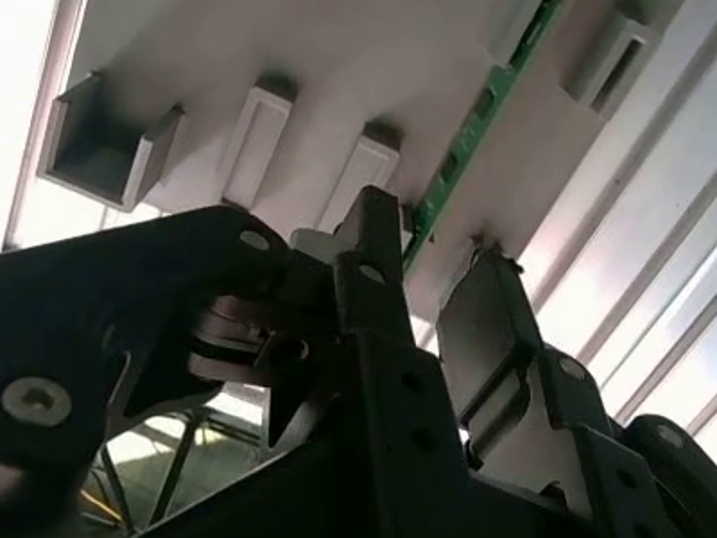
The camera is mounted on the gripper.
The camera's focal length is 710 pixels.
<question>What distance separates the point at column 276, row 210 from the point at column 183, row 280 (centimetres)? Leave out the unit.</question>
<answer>22</answer>
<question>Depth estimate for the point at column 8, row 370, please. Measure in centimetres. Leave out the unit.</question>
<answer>7</answer>
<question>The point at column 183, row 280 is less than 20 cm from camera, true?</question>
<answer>Yes.</answer>
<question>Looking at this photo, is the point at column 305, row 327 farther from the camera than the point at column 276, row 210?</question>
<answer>No.</answer>
